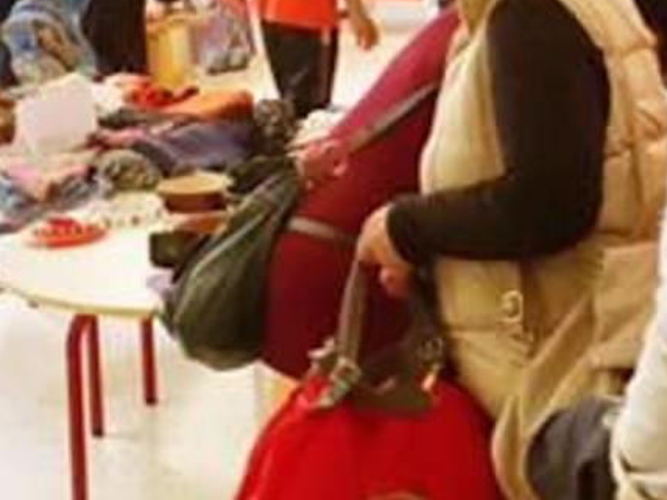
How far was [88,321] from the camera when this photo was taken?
3426 mm

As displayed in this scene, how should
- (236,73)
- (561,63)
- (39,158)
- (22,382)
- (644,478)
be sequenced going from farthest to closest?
(236,73) > (22,382) > (39,158) > (561,63) > (644,478)

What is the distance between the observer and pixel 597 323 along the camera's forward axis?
2.07 m

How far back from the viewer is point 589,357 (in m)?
2.07

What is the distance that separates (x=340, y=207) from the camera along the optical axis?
2320 millimetres

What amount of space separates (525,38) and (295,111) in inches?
89.0

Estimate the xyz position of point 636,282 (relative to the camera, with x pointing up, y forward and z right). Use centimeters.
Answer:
(-3, 204, 30)

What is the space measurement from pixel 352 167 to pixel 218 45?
17.2 feet

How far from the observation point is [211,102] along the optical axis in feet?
12.1

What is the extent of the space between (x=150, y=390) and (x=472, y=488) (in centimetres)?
196

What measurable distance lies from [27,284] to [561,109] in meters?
1.21

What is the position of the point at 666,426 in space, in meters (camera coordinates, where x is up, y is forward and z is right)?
(-0.13, 1.52, 0.25)

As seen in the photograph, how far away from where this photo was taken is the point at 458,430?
2209mm

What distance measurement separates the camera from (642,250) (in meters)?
2.09

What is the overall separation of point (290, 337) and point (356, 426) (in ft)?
0.63

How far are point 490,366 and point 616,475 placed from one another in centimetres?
61

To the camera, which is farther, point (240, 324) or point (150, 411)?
point (150, 411)

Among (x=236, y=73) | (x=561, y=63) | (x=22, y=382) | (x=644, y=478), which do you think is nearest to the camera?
(x=644, y=478)

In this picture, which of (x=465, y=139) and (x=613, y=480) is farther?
(x=465, y=139)

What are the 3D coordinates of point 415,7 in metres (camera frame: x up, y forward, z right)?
(1.08, 8.85, 0.36)

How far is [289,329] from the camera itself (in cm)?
236

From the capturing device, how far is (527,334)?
224 cm

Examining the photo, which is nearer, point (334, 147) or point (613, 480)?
point (613, 480)
